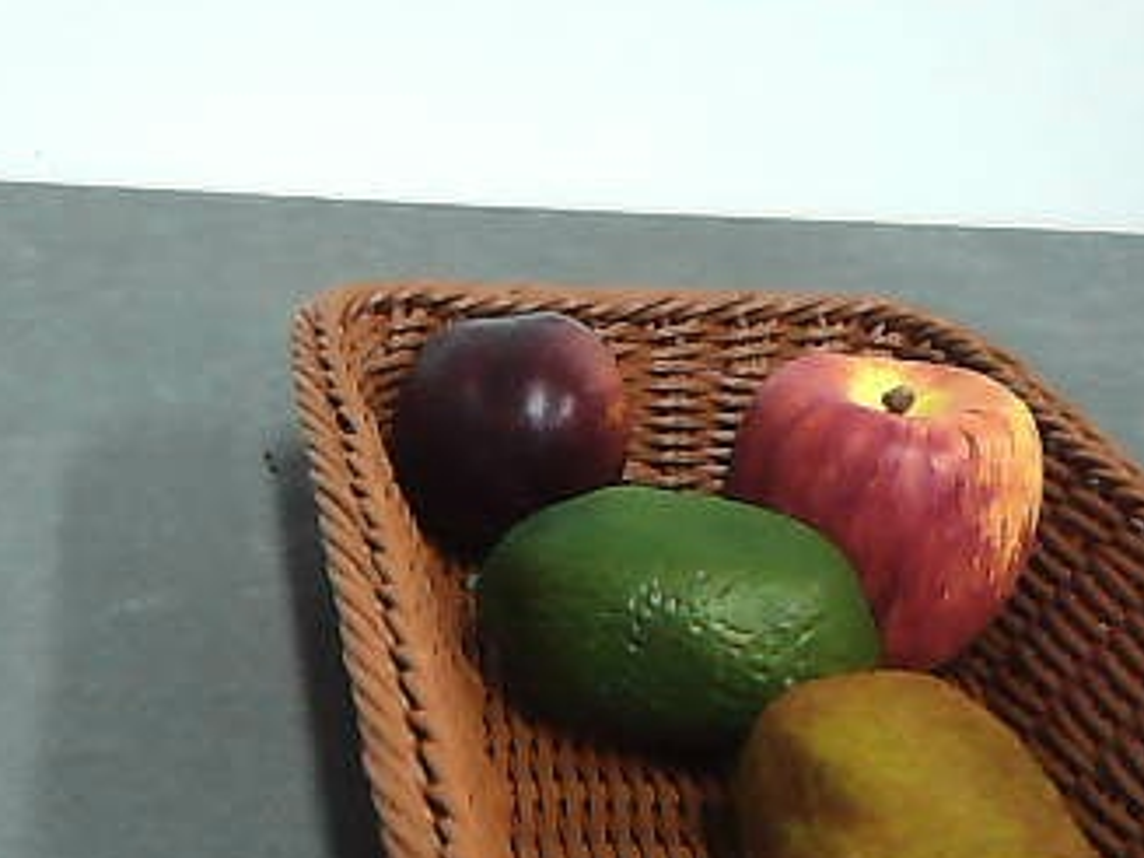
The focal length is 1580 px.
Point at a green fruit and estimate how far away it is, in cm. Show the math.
Pixel: (645, 618)
Edges: (481, 618), (872, 618)
Size in pixels = 872 − 481 = 391 px
Actual size ≈ 8.3 cm
Depth = focal length × actual size / size in pixels = 1580 × 8.3 / 391 = 33.5 cm
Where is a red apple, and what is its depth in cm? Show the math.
Pixel: (911, 460)
Edges: (796, 362), (1008, 589)
Size in pixels = √((1008 − 796)² + (589 − 362)²) = 311 px
Actual size ≈ 7.1 cm
Depth = focal length × actual size / size in pixels = 1580 × 7.1 / 311 = 36.1 cm
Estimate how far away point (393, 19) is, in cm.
68.1
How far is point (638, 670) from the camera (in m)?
0.330
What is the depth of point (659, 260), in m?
0.688
